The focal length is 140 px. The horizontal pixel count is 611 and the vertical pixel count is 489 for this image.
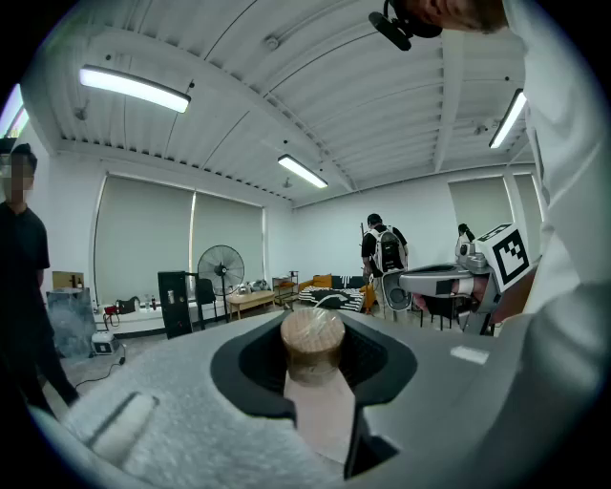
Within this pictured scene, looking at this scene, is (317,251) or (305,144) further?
(317,251)

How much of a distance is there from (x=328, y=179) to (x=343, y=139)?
3.971 feet

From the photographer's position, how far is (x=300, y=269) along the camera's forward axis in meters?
4.143

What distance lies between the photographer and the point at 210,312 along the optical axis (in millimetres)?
2241

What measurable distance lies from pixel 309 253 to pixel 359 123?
3169mm

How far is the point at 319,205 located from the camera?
3914 millimetres

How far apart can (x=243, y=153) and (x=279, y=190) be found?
159.2 centimetres

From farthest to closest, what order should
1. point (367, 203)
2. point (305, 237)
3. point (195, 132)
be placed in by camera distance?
point (305, 237) → point (367, 203) → point (195, 132)

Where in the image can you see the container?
[312, 343]

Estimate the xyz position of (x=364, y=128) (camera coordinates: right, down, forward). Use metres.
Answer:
(0.781, -1.571, 1.612)

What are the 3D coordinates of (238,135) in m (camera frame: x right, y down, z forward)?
(-0.964, -1.488, 1.619)

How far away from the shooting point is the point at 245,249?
3.258 m

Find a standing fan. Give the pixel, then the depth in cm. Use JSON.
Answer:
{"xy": [221, 269], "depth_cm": 199.9}

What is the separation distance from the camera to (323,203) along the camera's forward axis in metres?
3.854

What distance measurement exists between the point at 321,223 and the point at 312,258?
38.20 inches

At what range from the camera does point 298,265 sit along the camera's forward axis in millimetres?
4187

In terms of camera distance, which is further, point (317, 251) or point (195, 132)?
point (317, 251)

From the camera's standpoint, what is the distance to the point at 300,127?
162.3cm

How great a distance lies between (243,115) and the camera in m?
1.303
